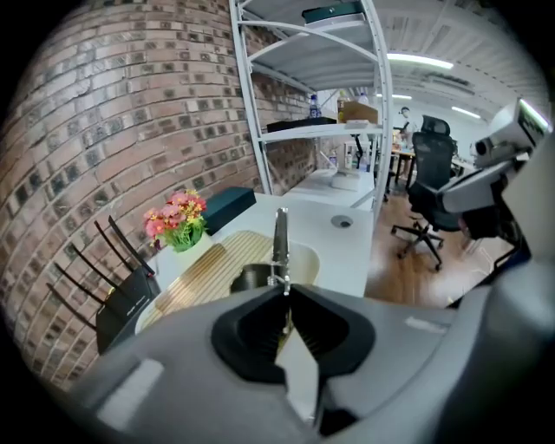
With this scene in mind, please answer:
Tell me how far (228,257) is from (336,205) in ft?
1.29

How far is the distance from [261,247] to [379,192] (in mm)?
491

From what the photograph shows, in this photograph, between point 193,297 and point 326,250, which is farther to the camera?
point 326,250

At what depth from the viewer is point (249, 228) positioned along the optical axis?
40.5 cm

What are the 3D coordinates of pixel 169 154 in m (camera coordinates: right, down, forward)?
(-0.385, -0.223, 0.338)

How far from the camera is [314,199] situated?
0.78 metres

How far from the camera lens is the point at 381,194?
428mm

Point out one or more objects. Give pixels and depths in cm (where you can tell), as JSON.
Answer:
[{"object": "slim silvery metal implement", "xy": [280, 239]}, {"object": "beige ribbed plastic tray", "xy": [204, 276], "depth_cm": 13.7}]

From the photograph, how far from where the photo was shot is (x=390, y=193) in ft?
6.59

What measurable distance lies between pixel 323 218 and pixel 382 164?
0.29m

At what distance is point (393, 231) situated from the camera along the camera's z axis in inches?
50.11

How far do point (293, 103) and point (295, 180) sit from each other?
2.026 feet

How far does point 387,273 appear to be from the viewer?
0.93 metres

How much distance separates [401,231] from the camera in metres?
1.28

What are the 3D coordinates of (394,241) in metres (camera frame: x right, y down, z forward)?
(1.234, 0.237, 1.186)

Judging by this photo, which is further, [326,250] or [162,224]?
[326,250]

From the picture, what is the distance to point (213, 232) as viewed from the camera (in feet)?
1.32

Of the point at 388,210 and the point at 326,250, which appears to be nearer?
the point at 326,250
